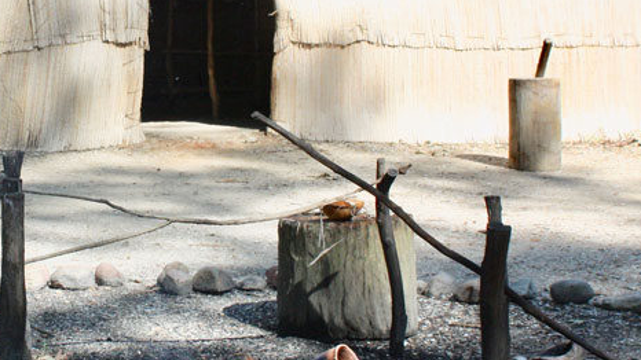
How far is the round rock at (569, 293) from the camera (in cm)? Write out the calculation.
Edges: (549, 293), (595, 291)
Actual size ≈ 21.2 cm
Size in pixels = √((595 − 549)² + (293 − 291)²) = 46 px
Focal length ≈ 1170 px
Distance from the camera = focal length × actual size / size in pixels = 1170 × 21.2 / 46 = 539.2 cm
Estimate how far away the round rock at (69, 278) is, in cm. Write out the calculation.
Edges: (48, 279), (94, 279)
Actual size ≈ 22.3 cm
Size in pixels = 94 − 48 = 46 px
Distance from the camera = focal length × actual size / size in pixels = 1170 × 22.3 / 46 = 567.2 cm
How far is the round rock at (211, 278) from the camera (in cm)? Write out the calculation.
Edges: (191, 284), (236, 284)
Actual size ≈ 21.3 cm
Size in pixels = 236 − 191 = 45 px
Distance from the camera = focal length × actual size / size in pixels = 1170 × 21.3 / 45 = 553.8 cm
